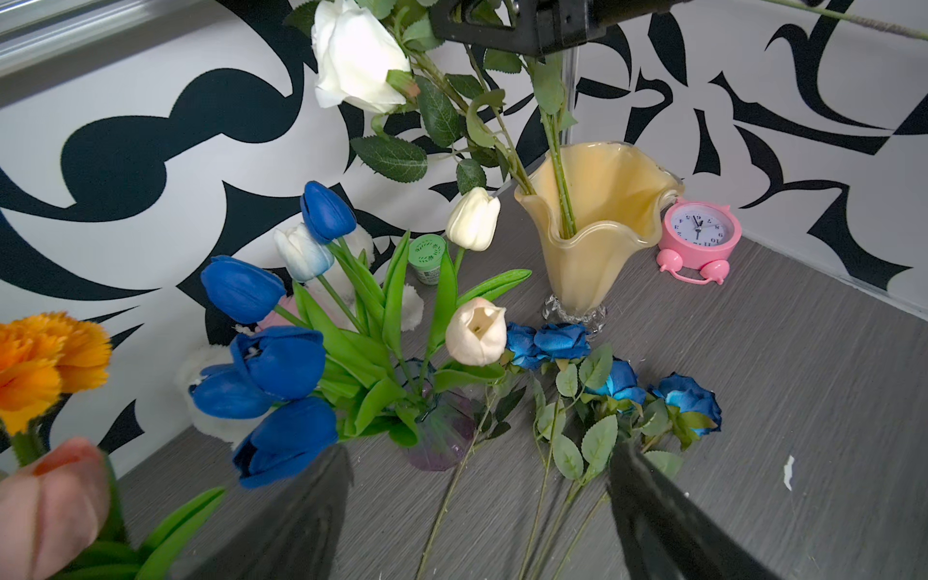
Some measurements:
In the approach direction, what's the distance between the fingertips and the blue tulips seen at [281, 361]?
5.7 cm
Identify whether the blue tulips seen at [281, 361] is left or right of the gripper in the image.
left
